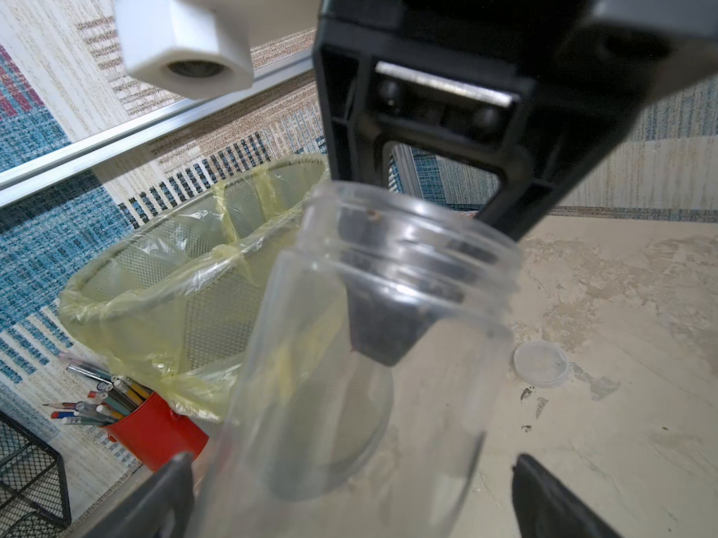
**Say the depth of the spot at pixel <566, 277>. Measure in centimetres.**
In camera coordinates, the spot at pixel <566, 277> has a depth of 46.5 centimetres.

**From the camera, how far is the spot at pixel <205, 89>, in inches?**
The camera is separated from the spot at pixel <205, 89> by 3.8 inches.

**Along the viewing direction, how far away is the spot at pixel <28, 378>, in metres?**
The spot at pixel <28, 378> appears at a camera distance of 0.424 metres.

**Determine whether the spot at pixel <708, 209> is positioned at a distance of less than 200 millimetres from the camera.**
no

